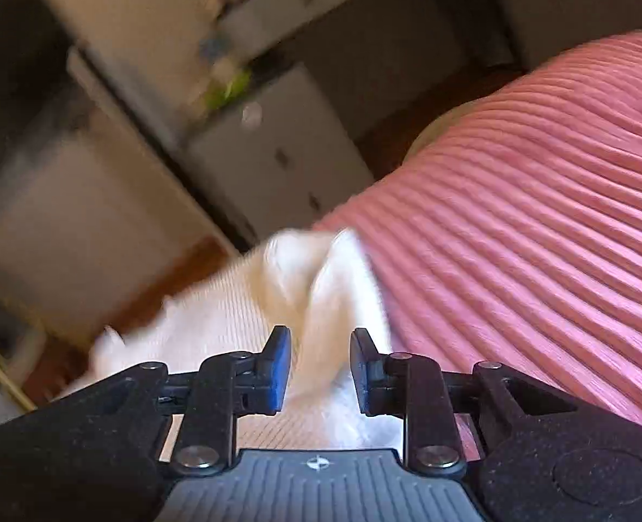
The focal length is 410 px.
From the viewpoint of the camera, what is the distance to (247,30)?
0.96 metres

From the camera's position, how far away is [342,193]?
121.0 cm

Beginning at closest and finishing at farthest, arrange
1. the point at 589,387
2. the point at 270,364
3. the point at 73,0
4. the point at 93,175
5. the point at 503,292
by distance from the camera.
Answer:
the point at 270,364 < the point at 589,387 < the point at 503,292 < the point at 73,0 < the point at 93,175

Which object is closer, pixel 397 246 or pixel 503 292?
pixel 503 292

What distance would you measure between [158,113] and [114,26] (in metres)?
0.37

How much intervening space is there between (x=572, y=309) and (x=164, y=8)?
1.46 m

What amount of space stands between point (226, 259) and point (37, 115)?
96.8cm

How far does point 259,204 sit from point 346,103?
60.2cm

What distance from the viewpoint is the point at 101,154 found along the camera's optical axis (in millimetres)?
1360

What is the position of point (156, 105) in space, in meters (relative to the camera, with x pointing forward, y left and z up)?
(1.276, 0.578, 0.539)

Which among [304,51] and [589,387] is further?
[304,51]

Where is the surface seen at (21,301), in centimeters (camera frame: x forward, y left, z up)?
(152.9, 139.7, -20.0)

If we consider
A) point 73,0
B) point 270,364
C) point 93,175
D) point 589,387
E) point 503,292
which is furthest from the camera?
point 93,175

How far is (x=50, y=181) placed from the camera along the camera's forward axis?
1.35 metres

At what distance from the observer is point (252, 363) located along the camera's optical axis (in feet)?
0.31

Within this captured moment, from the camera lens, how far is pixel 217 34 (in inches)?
45.94

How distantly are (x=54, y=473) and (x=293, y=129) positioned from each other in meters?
1.11

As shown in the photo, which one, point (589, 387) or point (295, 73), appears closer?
point (589, 387)

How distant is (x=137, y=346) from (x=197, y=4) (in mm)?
1278

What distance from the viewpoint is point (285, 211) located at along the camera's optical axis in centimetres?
119.0

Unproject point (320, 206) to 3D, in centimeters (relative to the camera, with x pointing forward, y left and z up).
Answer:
(121.0, 0.2, 16.3)

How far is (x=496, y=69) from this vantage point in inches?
55.68

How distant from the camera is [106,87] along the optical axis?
3.397 ft
